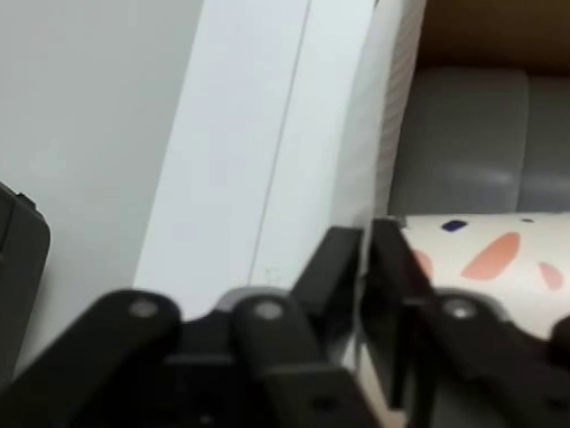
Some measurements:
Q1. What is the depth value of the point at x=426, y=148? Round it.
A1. About 38 cm from the camera.

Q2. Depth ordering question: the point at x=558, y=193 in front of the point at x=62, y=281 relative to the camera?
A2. yes

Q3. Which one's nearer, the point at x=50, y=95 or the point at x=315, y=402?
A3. It's the point at x=315, y=402.

